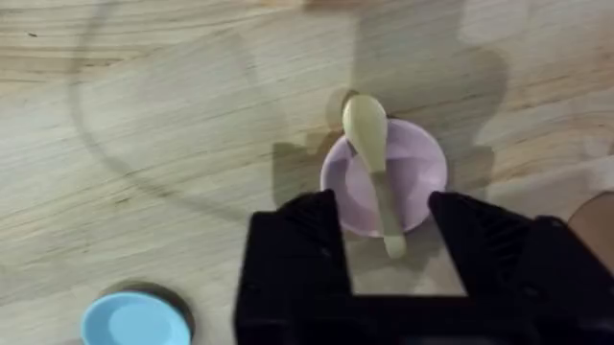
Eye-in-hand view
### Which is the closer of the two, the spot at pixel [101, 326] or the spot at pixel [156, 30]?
The spot at pixel [156, 30]

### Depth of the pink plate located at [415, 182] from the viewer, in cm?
22.5 cm

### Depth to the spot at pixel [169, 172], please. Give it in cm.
22.7 cm

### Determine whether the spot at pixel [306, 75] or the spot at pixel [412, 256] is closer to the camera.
The spot at pixel [306, 75]

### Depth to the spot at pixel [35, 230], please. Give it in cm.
24.0 cm

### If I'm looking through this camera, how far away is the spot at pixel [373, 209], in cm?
23.1 cm

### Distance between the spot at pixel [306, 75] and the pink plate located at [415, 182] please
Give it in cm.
9.7 cm

